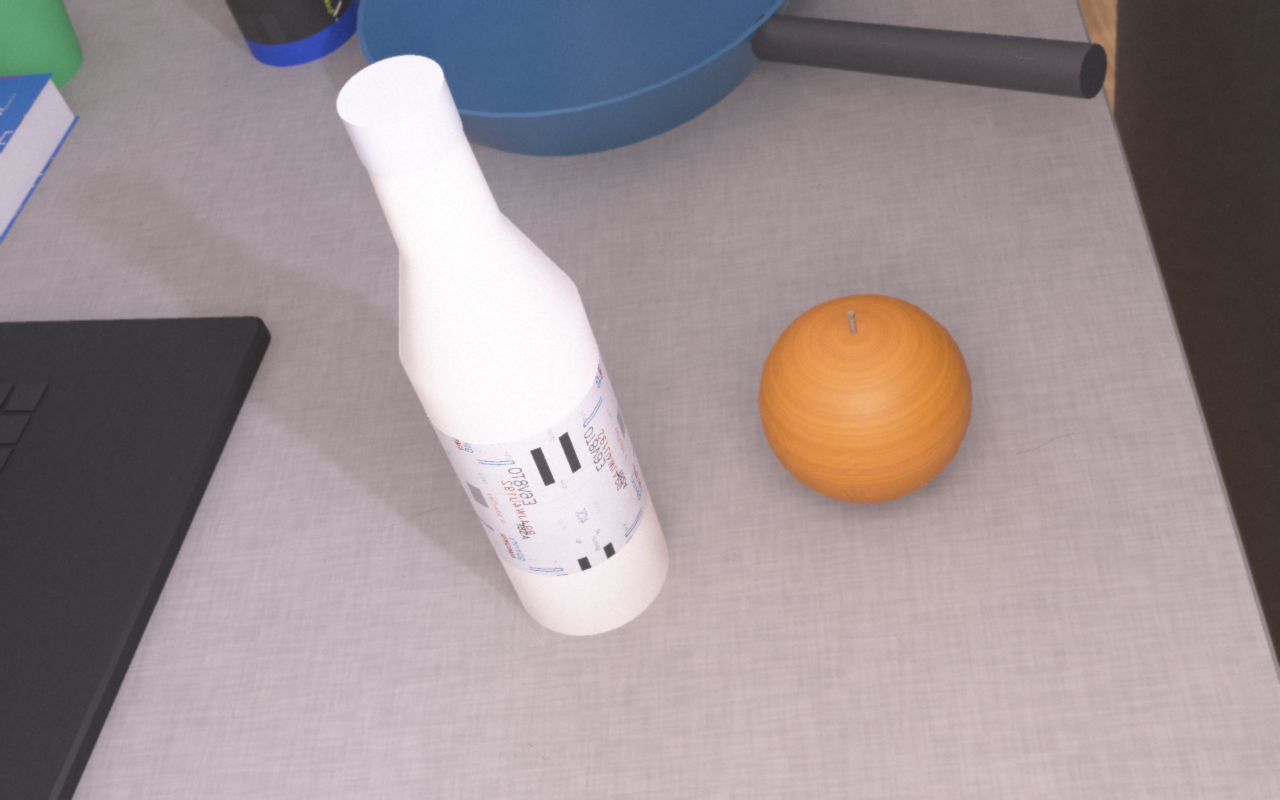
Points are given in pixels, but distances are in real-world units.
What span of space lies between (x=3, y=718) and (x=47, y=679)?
0.068 feet

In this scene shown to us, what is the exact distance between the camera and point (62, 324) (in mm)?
717

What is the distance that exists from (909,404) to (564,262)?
0.740 ft

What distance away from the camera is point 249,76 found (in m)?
0.844

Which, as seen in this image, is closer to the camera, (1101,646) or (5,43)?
(1101,646)

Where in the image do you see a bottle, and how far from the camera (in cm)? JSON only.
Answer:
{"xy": [505, 365], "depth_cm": 44.5}

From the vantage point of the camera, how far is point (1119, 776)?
0.474 metres

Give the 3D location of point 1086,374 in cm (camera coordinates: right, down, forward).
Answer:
(17.4, -1.0, 58.0)

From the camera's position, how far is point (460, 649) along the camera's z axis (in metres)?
0.560

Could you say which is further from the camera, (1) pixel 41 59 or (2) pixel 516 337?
(1) pixel 41 59

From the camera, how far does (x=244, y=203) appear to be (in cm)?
76.8

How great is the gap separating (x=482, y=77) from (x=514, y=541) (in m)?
0.356

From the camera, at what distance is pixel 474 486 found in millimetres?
493

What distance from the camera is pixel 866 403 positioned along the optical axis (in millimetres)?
512

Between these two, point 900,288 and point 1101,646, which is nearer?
point 1101,646

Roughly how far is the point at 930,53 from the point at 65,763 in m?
0.447

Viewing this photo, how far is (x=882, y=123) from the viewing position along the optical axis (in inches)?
27.62

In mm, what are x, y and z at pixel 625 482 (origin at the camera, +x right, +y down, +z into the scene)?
(-5, 28, 511)
